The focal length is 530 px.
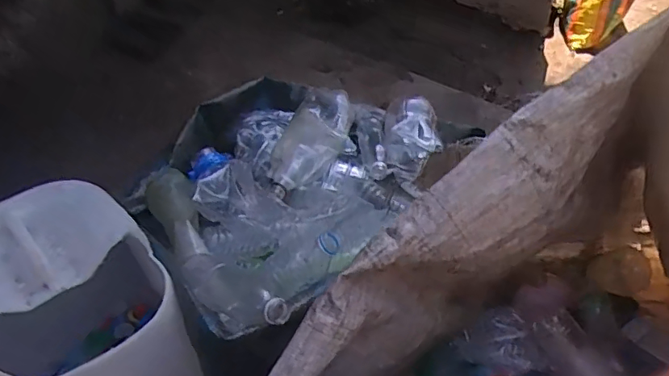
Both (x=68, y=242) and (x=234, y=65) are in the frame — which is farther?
(x=234, y=65)

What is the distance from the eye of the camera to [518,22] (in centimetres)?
212.4

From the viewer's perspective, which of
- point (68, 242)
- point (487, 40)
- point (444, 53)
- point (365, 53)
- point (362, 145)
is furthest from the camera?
point (487, 40)

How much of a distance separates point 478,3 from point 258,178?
1562mm

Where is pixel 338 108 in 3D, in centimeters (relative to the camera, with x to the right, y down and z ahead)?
(0.8, -15.1, 101.3)

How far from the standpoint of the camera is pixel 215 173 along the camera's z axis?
0.83 meters

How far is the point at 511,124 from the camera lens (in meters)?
0.56

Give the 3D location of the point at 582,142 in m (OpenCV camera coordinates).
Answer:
(0.279, -0.051, 0.595)

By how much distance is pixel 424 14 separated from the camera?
2.06m

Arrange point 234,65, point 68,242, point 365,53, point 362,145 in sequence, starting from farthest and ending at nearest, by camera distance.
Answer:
point 365,53 > point 234,65 > point 362,145 > point 68,242

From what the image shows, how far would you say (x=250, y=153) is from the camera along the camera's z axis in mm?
1041

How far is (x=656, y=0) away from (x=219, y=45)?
2070 millimetres

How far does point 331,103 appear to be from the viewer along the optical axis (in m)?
1.02

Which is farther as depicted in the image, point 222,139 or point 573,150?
point 222,139

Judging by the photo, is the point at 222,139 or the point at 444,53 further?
the point at 444,53

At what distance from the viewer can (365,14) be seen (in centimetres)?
194.9

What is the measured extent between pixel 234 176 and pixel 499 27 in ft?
5.58

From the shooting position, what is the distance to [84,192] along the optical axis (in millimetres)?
672

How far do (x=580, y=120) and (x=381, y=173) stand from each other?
0.42 meters

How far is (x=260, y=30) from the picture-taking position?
1.73 metres

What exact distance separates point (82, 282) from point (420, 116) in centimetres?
65.9

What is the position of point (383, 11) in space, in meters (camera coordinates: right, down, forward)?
(0.182, -0.650, 1.973)

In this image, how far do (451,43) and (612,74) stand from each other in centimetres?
162.0
